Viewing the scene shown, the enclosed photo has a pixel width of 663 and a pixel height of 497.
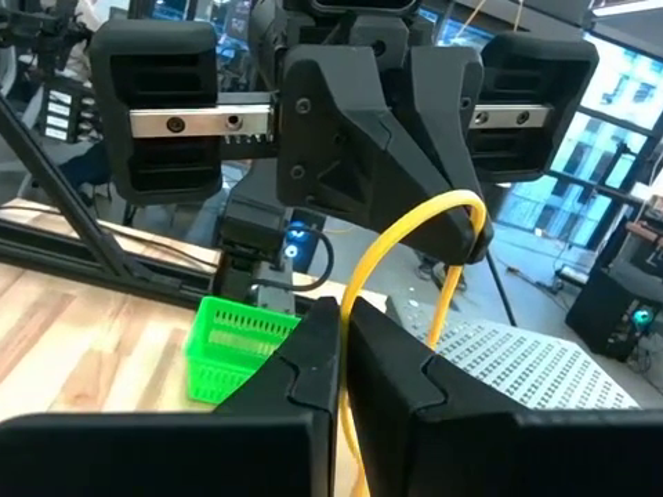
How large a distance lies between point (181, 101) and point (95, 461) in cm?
14.4

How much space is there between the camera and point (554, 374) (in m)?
0.41

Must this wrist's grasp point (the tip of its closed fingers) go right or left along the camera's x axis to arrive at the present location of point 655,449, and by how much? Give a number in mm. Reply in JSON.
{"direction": "right", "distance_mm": 22}

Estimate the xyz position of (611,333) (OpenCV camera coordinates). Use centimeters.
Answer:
(181.5, 55.2, 301.3)

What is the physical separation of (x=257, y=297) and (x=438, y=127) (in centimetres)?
46.5

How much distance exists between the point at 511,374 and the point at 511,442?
0.38 metres

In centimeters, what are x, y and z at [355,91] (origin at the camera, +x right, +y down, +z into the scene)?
(0.7, -4.9, 14.1)

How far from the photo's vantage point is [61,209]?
495mm

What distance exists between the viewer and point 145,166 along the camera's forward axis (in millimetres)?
165

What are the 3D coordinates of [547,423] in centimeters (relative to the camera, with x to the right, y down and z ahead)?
(1.7, 1.4, 3.6)

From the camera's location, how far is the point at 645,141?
421.1 centimetres

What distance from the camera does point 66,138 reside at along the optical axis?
159.1 cm

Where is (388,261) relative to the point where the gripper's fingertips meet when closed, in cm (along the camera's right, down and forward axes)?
(42.6, 8.0, 335.9)

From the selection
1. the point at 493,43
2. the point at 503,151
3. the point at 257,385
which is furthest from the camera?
the point at 503,151

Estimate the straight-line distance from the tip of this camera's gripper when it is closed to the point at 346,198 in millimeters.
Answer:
57

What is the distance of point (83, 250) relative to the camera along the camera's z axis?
0.55m

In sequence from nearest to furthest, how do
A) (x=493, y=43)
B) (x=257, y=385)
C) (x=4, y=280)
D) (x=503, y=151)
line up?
(x=257, y=385) → (x=493, y=43) → (x=503, y=151) → (x=4, y=280)

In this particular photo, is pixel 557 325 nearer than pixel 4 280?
No

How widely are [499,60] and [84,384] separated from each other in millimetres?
408

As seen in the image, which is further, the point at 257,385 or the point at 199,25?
the point at 199,25

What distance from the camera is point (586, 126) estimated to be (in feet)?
14.23

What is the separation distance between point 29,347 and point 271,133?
38.2 centimetres

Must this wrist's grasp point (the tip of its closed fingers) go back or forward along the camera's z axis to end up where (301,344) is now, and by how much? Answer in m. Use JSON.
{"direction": "back", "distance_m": 0.031}

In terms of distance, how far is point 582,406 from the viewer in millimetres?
376

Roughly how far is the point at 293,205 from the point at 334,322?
8.8 cm

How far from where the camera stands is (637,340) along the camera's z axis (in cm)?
304.9

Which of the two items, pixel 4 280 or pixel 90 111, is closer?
pixel 4 280
